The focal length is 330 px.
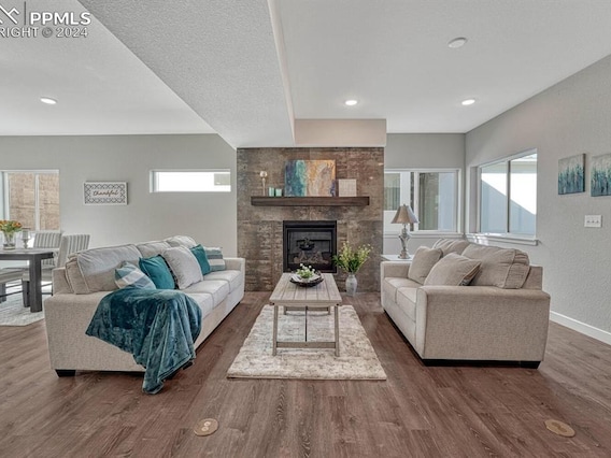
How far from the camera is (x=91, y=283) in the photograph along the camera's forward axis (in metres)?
2.53

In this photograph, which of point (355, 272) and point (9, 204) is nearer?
point (355, 272)

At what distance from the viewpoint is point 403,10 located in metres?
2.46

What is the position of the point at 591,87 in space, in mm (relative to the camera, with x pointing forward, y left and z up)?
(3400, -2900, 1437)

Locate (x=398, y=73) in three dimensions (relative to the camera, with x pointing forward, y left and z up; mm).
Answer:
(3592, -1006, 1685)

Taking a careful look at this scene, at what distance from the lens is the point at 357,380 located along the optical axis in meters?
2.41

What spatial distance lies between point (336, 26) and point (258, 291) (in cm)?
400

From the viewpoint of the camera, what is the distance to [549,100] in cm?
400

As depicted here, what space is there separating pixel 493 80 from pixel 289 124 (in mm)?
2387

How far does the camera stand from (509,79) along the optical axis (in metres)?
3.74

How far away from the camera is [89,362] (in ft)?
8.03

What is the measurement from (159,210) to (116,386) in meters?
4.42

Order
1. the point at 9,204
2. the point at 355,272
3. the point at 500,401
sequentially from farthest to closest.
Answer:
the point at 9,204 → the point at 355,272 → the point at 500,401

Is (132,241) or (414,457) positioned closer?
(414,457)

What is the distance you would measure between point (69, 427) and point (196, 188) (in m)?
4.84

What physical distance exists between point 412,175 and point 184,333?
5.19 metres

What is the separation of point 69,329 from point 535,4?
4.16 m

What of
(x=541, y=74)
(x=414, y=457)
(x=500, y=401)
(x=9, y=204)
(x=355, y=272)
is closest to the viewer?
(x=414, y=457)

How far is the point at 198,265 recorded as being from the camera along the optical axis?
3852mm

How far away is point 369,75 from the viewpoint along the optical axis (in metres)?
3.64

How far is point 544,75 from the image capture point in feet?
12.0

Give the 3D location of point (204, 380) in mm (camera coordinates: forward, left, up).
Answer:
(2404, 739, -1108)

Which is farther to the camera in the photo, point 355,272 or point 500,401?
point 355,272
